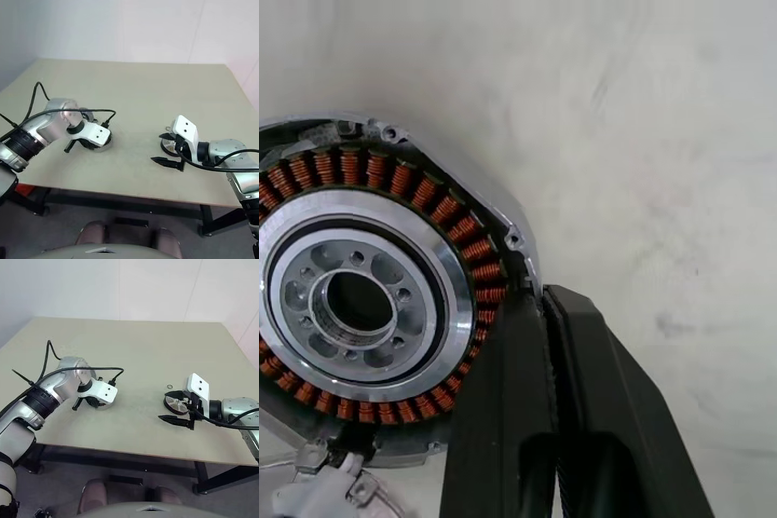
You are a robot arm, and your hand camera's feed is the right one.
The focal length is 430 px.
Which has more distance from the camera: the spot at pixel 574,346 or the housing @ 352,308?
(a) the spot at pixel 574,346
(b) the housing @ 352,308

b

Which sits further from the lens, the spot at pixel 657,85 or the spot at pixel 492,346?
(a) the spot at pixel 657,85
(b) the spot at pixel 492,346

a

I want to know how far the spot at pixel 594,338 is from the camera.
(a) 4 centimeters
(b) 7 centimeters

b

